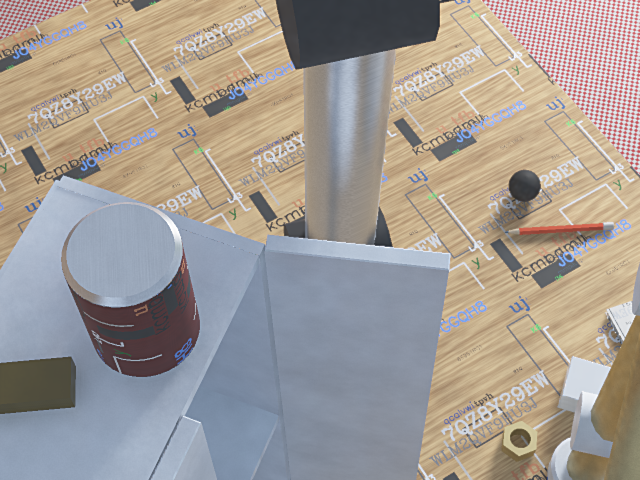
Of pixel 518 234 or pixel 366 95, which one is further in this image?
pixel 518 234

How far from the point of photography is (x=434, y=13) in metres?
0.879

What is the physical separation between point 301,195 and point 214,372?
0.554 m

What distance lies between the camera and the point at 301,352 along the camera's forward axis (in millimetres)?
972

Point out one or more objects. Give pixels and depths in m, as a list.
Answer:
- can (132, 288): 0.693 m
- ball (524, 185): 1.532 m

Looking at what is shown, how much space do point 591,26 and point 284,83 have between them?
4.341 ft

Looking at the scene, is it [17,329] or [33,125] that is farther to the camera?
[33,125]

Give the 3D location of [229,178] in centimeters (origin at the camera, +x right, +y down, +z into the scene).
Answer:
(-12.4, -8.4, 159.3)

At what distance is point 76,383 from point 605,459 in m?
0.675

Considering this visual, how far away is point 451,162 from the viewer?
1.600 m

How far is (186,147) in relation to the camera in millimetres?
1621

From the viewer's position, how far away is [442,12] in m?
1.740

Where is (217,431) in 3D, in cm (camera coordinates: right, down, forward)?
(-9.5, 17.7, 107.8)

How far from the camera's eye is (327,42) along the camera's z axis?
875 millimetres

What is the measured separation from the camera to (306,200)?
47.62 inches

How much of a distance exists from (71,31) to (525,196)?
71.6 centimetres

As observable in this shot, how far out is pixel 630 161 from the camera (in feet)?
8.416

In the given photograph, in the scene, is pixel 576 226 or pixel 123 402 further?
pixel 576 226
